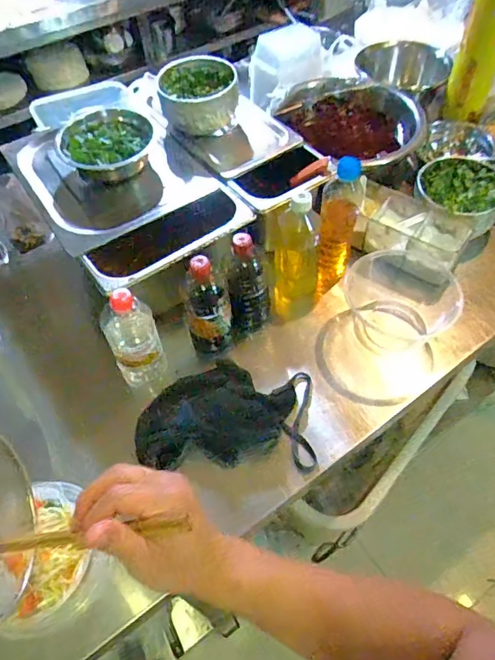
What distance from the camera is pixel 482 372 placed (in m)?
1.621

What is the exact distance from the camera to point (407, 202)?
2.739 ft

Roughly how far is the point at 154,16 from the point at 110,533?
234.0cm

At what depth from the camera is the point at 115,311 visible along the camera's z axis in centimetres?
64.2

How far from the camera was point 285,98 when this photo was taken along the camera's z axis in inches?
39.60

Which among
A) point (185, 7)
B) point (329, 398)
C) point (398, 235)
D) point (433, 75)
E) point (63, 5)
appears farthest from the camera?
point (185, 7)

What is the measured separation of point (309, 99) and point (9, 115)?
1.617m

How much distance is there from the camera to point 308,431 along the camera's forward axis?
682mm

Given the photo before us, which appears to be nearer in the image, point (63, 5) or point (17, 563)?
point (17, 563)

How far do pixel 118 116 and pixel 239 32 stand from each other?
194.0 centimetres

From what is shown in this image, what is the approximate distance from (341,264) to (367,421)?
0.876 ft

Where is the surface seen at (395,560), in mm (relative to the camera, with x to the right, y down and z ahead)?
(423, 659, 1384)

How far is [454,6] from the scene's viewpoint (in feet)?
4.460

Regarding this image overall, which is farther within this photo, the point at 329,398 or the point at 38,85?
the point at 38,85

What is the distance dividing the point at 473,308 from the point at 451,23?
974 millimetres

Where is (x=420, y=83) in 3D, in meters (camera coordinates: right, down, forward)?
(0.403, -0.572, 1.124)

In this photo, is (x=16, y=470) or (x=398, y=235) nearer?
(x=16, y=470)

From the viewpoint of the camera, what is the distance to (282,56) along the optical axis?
3.939 feet

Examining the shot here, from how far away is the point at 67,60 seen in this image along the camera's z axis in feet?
6.770

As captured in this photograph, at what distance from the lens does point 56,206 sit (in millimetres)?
792

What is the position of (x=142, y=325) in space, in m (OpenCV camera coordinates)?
(-0.150, -0.006, 0.686)

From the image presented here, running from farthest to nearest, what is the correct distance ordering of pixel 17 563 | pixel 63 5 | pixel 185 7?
pixel 185 7
pixel 63 5
pixel 17 563

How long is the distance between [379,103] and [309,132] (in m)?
0.152
